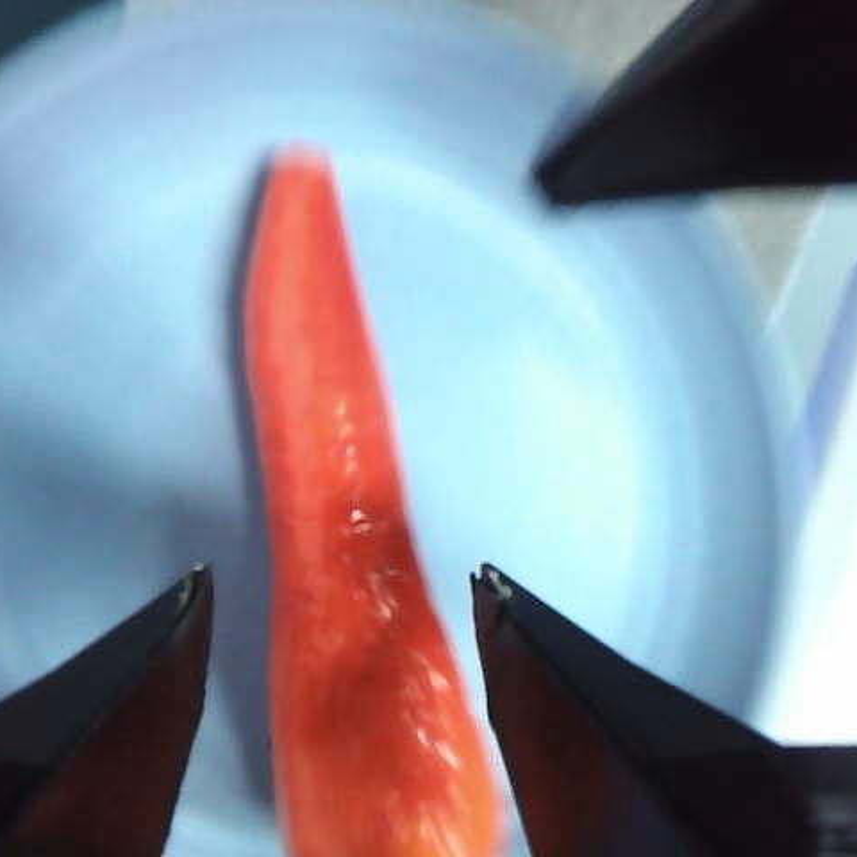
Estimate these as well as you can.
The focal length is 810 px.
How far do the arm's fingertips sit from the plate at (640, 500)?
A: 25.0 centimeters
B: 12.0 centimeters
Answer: B
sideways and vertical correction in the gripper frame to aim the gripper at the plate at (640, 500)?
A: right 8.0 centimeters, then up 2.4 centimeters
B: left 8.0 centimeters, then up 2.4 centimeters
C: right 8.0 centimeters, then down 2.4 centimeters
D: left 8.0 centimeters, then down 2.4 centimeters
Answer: C
